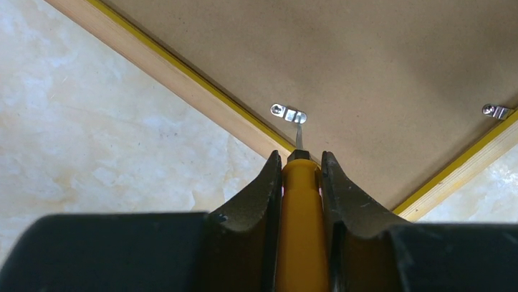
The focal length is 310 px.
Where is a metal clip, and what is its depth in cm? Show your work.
Location: (496, 112)
Opposite edges: (482, 107), (508, 115)
Size in pixels = sqrt((508 - 482)**2 + (115 - 107)**2) = 27 px
True size ~ 1.8 cm
Distance = focal length * true size / size in pixels = 310 * 1.8 / 27 = 20.7 cm
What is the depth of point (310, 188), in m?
0.112
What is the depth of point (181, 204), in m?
0.243
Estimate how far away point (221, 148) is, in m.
0.222
